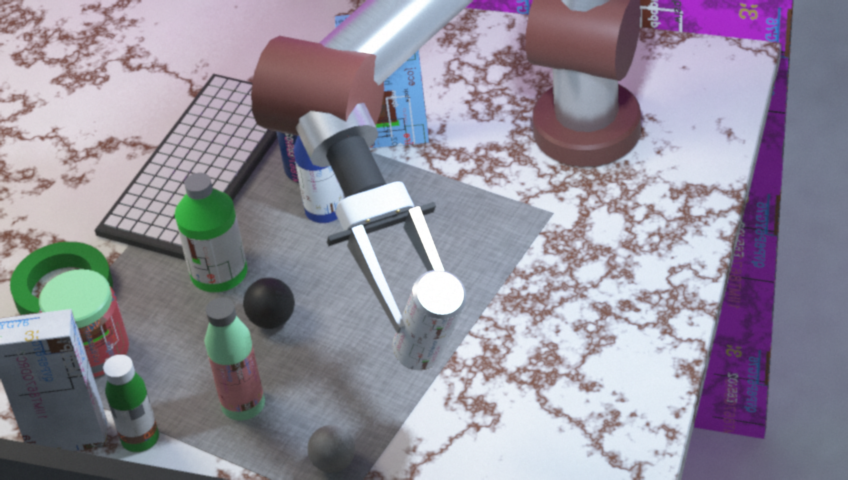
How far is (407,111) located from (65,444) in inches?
23.13

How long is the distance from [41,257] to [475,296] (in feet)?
1.687

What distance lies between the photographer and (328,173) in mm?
2224

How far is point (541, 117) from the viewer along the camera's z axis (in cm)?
232.3

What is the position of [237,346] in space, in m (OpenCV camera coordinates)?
(-0.195, 0.111, 1.996)

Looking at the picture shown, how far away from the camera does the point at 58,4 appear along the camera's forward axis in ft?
8.604

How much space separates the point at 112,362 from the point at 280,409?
0.653 ft

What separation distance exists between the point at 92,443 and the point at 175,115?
0.538 metres

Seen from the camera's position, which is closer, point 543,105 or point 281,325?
point 281,325

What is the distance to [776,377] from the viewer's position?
121.63 inches

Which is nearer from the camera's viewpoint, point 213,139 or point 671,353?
point 671,353

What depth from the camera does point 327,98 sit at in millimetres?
1963

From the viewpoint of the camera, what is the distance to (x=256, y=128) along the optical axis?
7.807 ft

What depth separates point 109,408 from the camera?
6.895 ft

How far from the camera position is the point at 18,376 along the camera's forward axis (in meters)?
1.972

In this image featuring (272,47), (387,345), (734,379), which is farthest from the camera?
(734,379)

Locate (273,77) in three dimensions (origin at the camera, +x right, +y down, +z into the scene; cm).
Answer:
(-15.6, -16.9, 198.2)

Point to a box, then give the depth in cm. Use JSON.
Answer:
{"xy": [51, 382], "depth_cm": 198.3}
